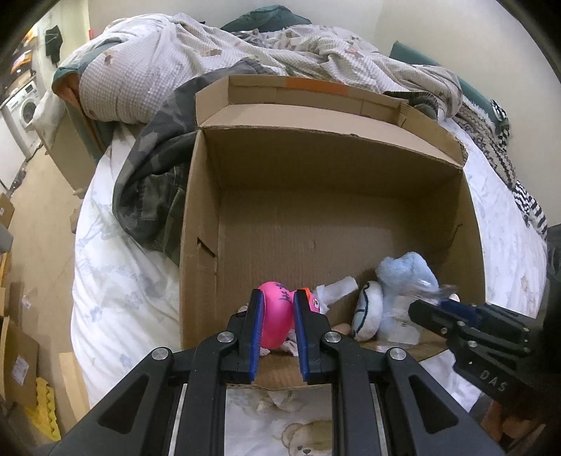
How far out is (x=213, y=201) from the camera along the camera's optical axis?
0.204 m

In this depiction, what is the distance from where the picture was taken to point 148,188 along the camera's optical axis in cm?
22.0

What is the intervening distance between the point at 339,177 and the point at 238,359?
0.205 metres

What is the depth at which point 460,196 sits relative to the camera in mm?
185

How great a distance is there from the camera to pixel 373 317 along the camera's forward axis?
186 millimetres

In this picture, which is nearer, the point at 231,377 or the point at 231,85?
the point at 231,377

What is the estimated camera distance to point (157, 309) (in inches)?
7.70

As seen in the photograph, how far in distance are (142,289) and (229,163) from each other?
0.165 m

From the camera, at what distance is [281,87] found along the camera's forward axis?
0.267 metres

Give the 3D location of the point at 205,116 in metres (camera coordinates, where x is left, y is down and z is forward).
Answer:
(0.064, -0.108, 0.162)

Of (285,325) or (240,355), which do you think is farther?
(285,325)

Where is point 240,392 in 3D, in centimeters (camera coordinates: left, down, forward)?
(3.7, 15.1, 17.2)

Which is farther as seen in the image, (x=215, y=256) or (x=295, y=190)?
(x=295, y=190)

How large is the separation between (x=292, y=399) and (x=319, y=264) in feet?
0.473

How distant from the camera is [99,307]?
187 millimetres

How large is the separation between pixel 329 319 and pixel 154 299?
0.192m

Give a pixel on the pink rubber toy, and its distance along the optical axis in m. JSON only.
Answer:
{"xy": [275, 317], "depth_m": 0.119}

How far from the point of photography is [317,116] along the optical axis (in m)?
0.203
